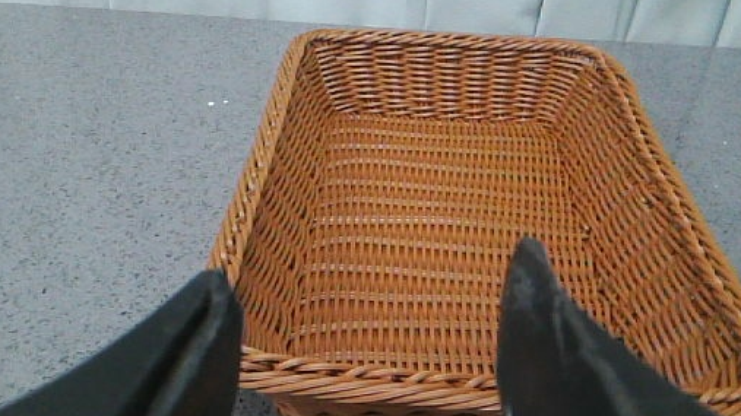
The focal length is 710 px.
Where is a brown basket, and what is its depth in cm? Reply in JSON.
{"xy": [414, 151], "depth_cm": 51.5}
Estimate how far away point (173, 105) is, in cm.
56.7
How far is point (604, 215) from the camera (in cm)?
43.5
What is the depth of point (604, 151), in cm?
46.7
